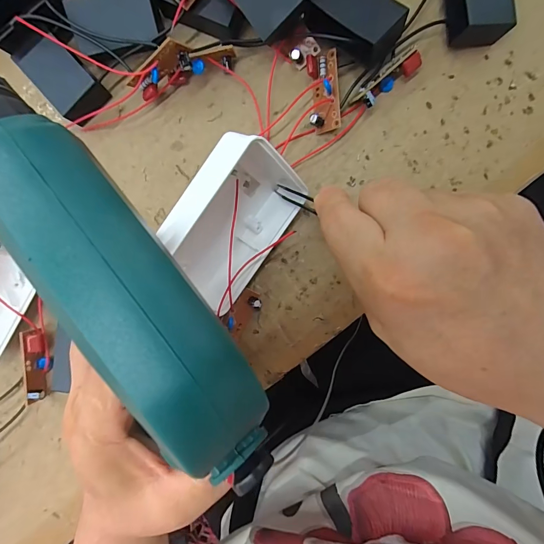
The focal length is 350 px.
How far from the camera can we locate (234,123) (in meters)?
0.212

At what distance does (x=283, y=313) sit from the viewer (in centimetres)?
21.3

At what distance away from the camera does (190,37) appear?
0.699ft

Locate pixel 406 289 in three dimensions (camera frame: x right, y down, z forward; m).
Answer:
(0.045, 0.006, 0.117)

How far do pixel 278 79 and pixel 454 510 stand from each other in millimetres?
289

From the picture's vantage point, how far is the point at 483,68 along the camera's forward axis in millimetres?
201

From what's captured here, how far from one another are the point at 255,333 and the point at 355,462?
166mm

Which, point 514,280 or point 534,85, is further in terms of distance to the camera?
point 534,85

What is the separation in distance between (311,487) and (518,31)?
0.347 metres

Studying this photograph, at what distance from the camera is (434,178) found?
0.671 ft

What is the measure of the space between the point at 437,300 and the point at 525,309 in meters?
0.032

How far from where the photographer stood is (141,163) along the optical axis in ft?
0.718

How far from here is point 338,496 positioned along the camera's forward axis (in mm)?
261

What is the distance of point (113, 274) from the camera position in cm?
6.4

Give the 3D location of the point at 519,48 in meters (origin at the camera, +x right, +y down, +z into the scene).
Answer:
(0.142, -0.128, 0.198)

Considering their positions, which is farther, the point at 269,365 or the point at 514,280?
the point at 269,365

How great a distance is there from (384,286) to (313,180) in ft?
0.359

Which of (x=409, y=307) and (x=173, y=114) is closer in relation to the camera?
(x=409, y=307)

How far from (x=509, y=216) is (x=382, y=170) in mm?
93

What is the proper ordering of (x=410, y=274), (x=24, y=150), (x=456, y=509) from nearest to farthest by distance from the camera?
(x=24, y=150)
(x=410, y=274)
(x=456, y=509)

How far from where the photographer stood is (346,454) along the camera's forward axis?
0.300 meters

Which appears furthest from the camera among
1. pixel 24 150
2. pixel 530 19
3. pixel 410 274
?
pixel 530 19

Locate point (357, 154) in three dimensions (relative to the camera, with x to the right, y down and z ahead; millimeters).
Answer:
(51, -71, 208)
